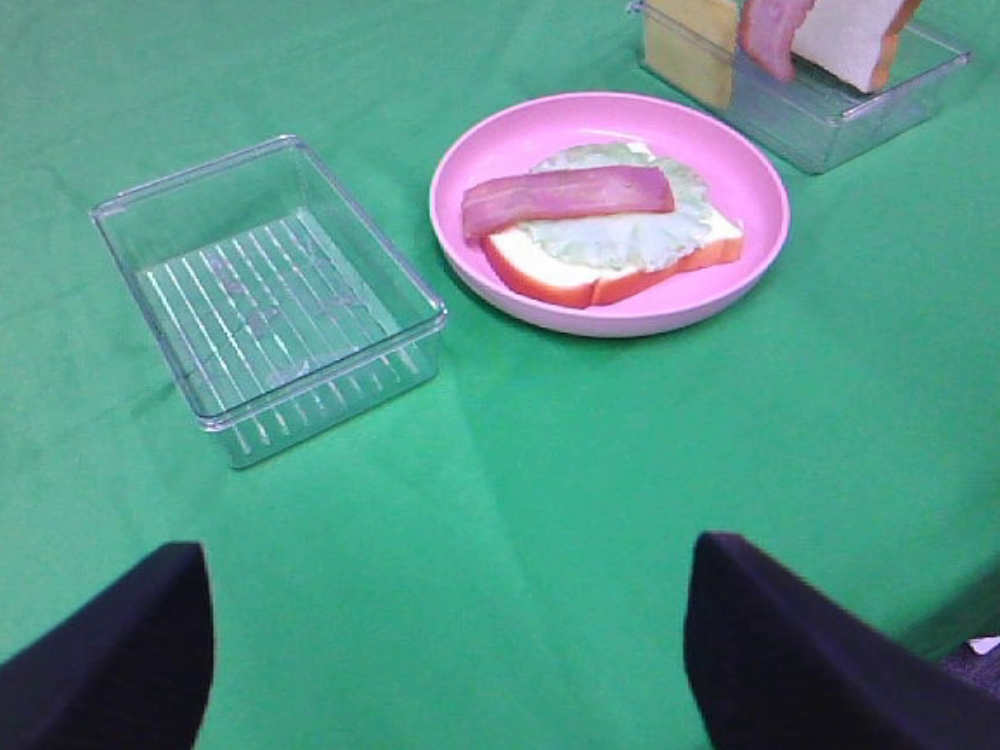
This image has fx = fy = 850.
> What depth would a depth sensor at the camera report for the bacon strip at column 612, row 189?
[A] 20.1 inches
[B] 14.2 inches
A
> How far from the tips of my gripper is the green cloth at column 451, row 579?
[A] 10.8 inches
[B] 15.7 inches
A
> How far is the bacon strip at column 612, row 189 displaced sideways from the gripper fingers?
[A] 4.2 inches to the right
[B] 4.2 inches to the left
A
